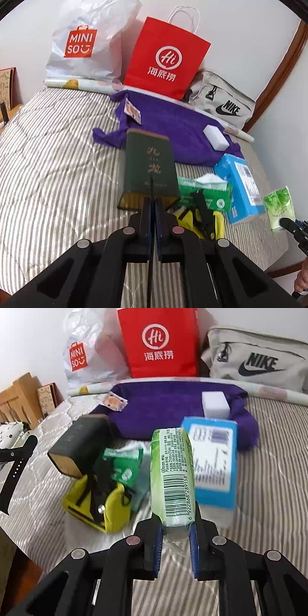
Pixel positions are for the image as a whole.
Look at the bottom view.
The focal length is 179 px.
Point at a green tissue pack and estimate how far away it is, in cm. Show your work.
Position in the image: (172, 471)
Edge pixels: (150, 478), (194, 477)
Span in pixels = √((194 − 150)² + (478 − 477)²) = 44 px
Actual span ≈ 2.8 cm
Depth = focal length × actual span / span in pixels = 179 × 2.8 / 44 = 11.4 cm
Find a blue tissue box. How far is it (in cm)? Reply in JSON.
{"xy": [211, 460], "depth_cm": 22.0}
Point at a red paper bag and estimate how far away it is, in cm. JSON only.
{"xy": [160, 338], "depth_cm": 44.4}
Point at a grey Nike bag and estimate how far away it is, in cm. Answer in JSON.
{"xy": [260, 358], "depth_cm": 39.4}
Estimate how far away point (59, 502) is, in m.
0.265
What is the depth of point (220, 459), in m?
0.220
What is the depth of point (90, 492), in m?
0.242
